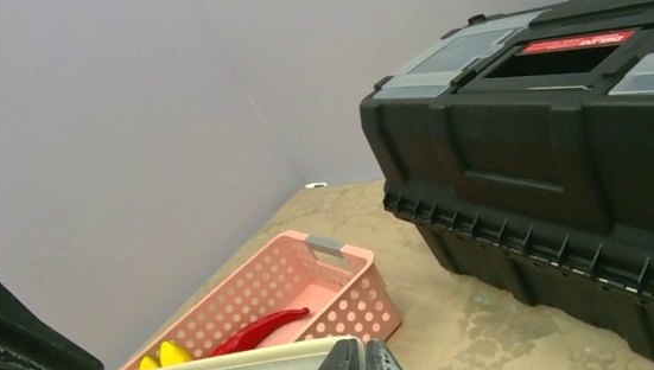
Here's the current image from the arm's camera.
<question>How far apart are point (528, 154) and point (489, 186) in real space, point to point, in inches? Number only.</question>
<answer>2.1</answer>
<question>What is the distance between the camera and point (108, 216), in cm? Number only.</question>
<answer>82.0</answer>
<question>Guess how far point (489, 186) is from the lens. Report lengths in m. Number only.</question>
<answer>0.364</answer>
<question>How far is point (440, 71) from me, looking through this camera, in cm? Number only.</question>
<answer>43.9</answer>
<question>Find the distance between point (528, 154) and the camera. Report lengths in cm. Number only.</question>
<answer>31.5</answer>
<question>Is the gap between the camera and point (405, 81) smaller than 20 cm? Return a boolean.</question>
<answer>False</answer>
